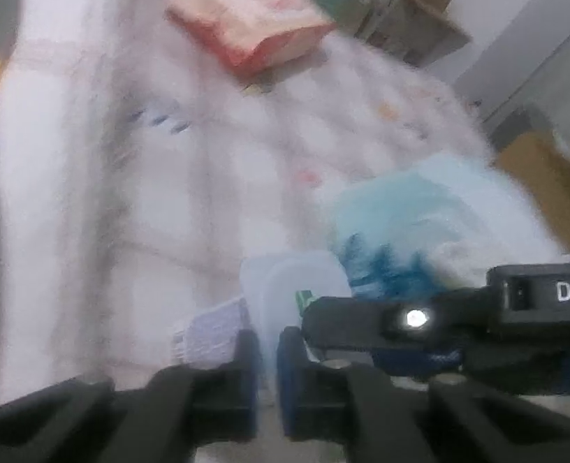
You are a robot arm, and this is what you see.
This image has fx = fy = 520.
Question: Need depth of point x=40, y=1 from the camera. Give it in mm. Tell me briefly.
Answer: 286 mm, roughly.

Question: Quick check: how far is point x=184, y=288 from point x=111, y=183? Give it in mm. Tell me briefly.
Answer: Around 72 mm.

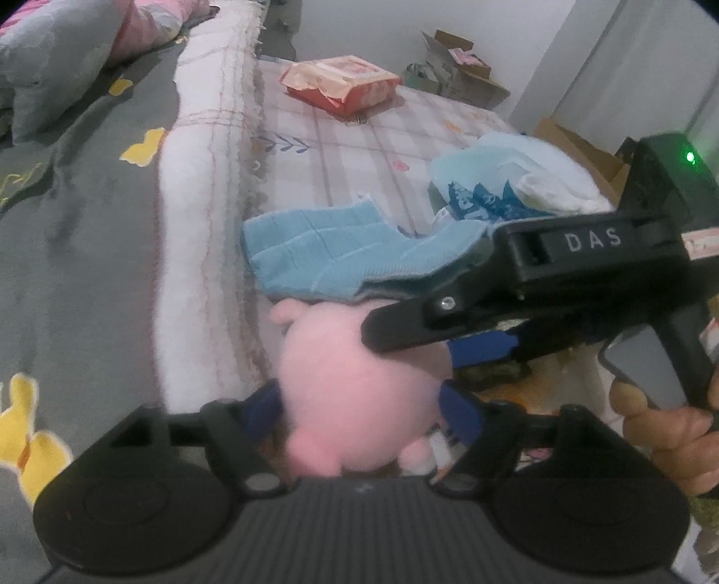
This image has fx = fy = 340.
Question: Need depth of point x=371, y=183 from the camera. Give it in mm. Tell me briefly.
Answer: 336 mm, roughly.

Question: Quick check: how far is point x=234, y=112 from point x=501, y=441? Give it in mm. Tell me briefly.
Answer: Around 306 mm.

